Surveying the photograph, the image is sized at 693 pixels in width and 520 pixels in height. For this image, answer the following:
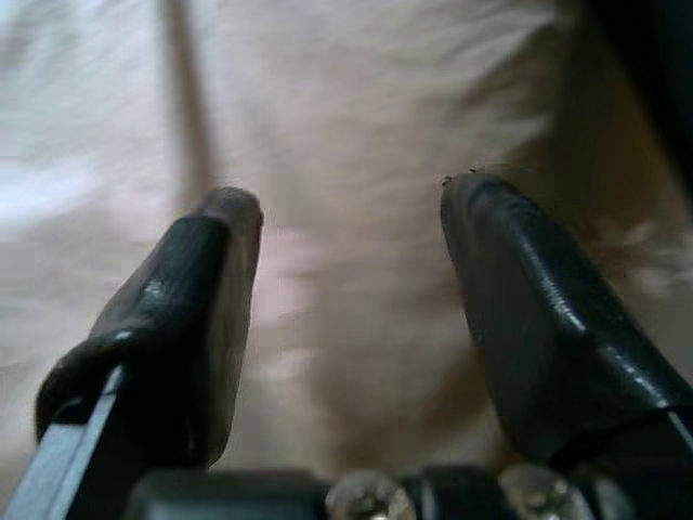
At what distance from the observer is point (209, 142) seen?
0.164 m

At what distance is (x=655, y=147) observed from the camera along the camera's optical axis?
312mm

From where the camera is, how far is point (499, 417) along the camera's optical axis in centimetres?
7.7

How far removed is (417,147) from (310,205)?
47 millimetres

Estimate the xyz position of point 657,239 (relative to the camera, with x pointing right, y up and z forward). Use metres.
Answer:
(0.209, 0.010, 0.288)

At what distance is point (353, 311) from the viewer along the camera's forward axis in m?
0.132

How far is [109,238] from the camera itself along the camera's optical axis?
14.4 centimetres

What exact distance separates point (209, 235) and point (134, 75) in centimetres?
15.4

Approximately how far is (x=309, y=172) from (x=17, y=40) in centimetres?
15.9

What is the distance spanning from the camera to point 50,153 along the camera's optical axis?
16.5 centimetres

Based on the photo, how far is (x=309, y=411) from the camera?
0.122 meters

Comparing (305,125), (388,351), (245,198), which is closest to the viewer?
(245,198)

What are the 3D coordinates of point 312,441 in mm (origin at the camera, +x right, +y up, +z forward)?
(-10, -52, 120)

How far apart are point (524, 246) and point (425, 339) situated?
2.92 inches

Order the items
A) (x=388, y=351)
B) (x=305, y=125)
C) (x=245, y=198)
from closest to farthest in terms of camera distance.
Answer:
1. (x=245, y=198)
2. (x=388, y=351)
3. (x=305, y=125)

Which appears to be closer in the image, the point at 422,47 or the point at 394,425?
the point at 394,425

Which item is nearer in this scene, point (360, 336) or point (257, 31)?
point (360, 336)

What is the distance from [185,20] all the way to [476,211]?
18.5cm

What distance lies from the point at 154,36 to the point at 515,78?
16.2 cm

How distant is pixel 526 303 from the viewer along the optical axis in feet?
0.205

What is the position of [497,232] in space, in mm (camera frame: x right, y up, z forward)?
(24, 4, 69)

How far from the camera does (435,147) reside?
0.162 meters
